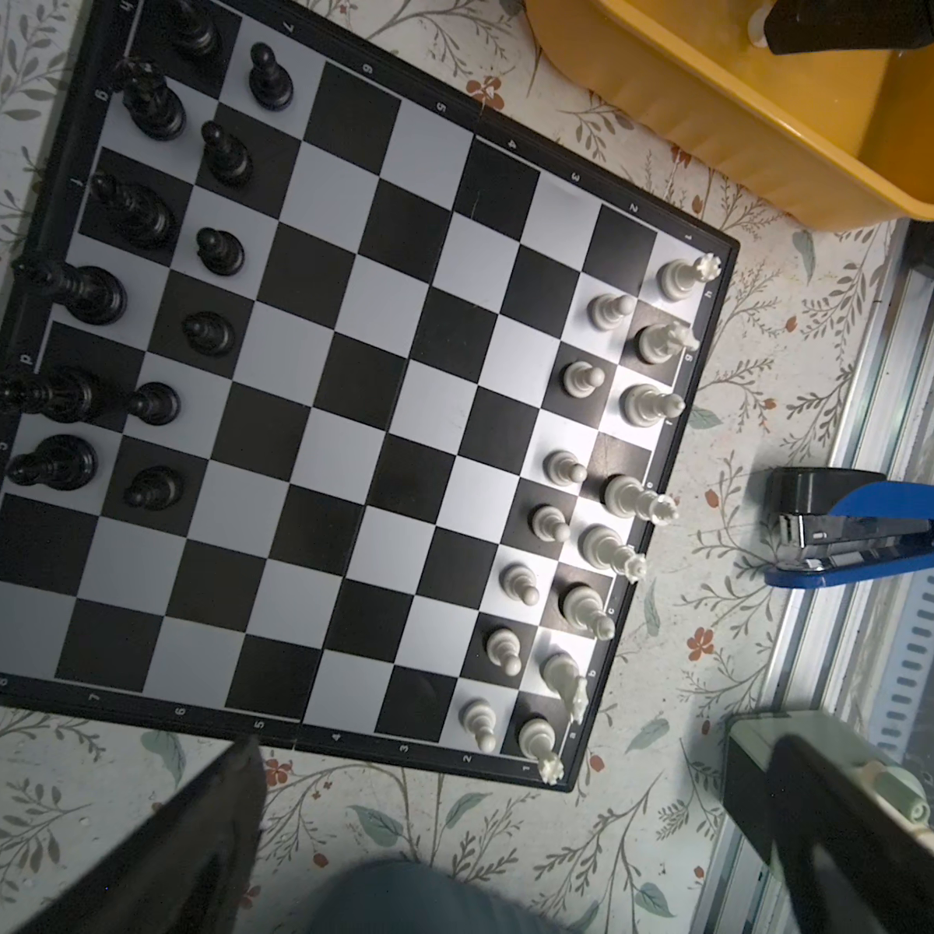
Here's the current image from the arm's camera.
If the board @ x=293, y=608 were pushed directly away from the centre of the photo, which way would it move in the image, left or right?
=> left
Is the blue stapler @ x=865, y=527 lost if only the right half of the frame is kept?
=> no
